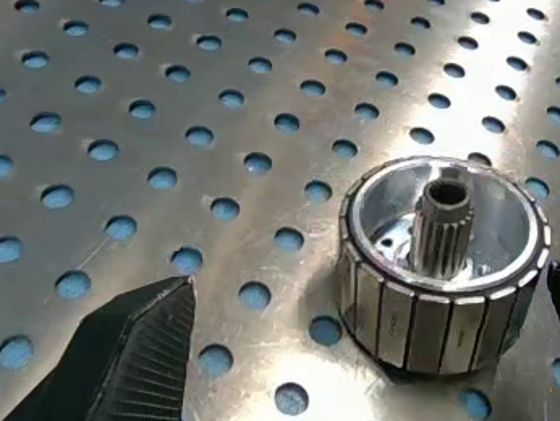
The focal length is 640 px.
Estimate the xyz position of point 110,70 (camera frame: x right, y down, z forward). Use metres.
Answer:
(-0.046, -0.038, 0.176)

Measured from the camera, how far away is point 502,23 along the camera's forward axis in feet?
0.680

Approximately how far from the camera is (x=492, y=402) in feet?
0.396

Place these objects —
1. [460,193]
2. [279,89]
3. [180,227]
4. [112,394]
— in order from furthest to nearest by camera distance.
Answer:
[279,89] → [180,227] → [460,193] → [112,394]

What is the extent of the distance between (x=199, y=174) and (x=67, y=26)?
0.229ft

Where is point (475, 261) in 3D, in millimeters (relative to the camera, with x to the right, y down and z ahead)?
(35, 9, 113)

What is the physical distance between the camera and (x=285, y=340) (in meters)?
0.126

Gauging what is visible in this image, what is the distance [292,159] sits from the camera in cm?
16.1

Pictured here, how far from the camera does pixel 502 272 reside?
10.7 cm

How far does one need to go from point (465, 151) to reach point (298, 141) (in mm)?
44

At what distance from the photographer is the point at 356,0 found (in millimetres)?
209

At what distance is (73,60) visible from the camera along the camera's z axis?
0.176 meters

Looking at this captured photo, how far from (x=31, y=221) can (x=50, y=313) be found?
25 mm

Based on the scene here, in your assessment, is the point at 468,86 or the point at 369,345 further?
the point at 468,86

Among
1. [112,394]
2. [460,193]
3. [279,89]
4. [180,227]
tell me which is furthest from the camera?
[279,89]

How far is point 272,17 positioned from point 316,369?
11.9 centimetres

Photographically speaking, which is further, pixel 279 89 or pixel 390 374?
pixel 279 89

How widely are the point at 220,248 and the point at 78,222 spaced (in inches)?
1.27

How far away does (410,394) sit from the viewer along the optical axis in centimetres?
12.0

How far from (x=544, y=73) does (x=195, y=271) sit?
4.97 inches

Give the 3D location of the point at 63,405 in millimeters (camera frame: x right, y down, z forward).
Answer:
(-23, 21, 69)

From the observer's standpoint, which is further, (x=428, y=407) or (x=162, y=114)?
(x=162, y=114)

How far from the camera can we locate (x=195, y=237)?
14.3 centimetres
